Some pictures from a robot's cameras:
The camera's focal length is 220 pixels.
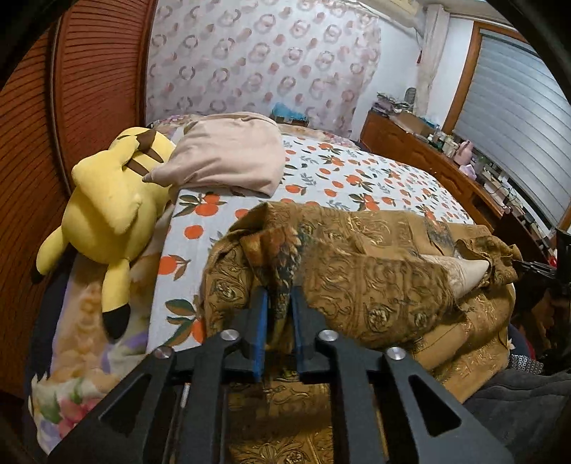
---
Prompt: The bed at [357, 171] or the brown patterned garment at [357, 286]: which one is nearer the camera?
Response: The brown patterned garment

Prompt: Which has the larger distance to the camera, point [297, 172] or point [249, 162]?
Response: Point [297, 172]

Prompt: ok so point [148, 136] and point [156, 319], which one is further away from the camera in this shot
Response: Point [148, 136]

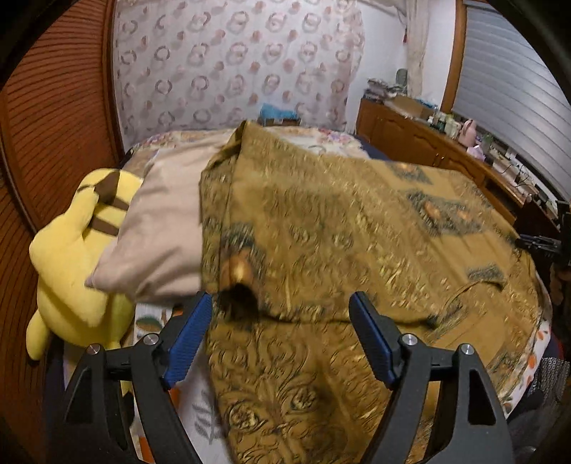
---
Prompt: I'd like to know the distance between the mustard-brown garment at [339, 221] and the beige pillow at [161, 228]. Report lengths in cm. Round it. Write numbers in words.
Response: Seventeen centimetres

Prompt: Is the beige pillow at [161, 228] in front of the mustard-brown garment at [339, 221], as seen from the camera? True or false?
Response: True

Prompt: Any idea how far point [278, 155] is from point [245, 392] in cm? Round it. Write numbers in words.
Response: Twenty-four centimetres

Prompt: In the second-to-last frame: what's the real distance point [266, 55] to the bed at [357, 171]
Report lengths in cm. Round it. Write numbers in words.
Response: One hundred eighty-three centimetres

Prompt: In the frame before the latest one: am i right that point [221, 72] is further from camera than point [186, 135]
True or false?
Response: True

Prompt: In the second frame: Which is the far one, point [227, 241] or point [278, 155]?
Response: Point [278, 155]

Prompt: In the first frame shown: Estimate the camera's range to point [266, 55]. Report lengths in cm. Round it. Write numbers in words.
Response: One hundred forty-three centimetres

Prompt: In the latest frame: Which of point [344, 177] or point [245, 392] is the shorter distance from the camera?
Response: Point [245, 392]

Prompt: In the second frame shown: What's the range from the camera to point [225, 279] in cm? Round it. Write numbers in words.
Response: Thirteen centimetres

